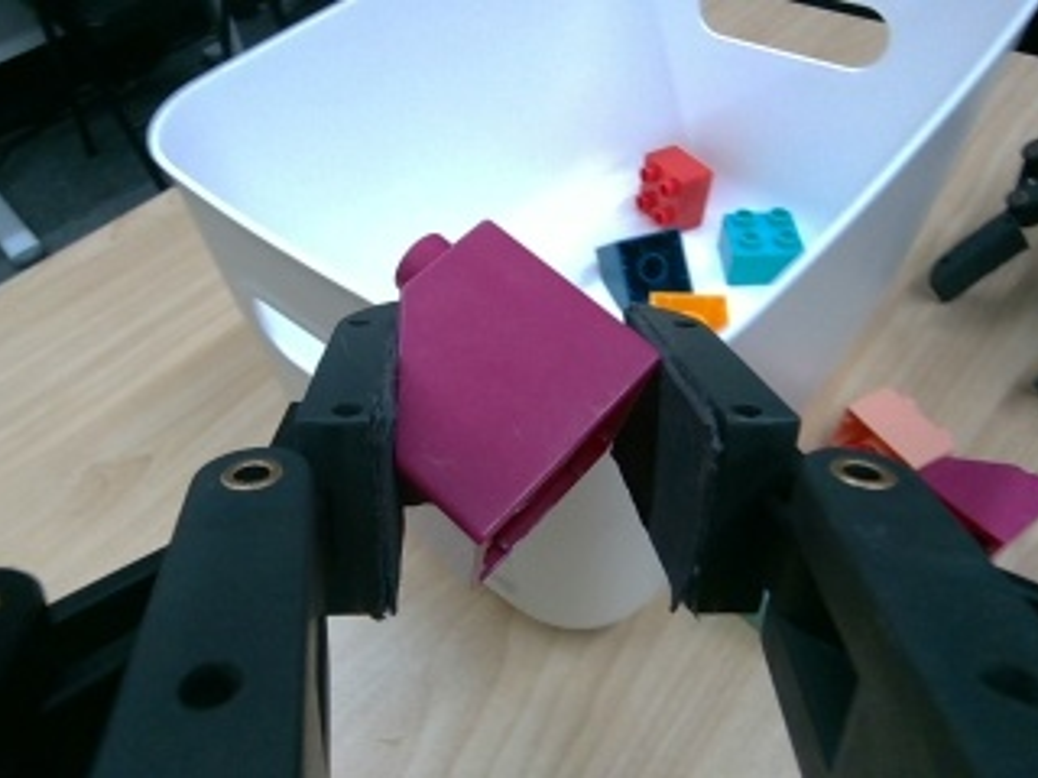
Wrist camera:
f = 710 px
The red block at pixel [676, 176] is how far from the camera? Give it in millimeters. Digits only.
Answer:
341
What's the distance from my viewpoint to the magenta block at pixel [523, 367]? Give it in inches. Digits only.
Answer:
3.8
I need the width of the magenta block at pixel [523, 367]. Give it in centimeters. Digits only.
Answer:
3.6
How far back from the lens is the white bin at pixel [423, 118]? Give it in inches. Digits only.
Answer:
11.4
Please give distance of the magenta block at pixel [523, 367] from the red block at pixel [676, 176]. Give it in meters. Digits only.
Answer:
0.280
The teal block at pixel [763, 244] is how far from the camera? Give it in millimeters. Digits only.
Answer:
323
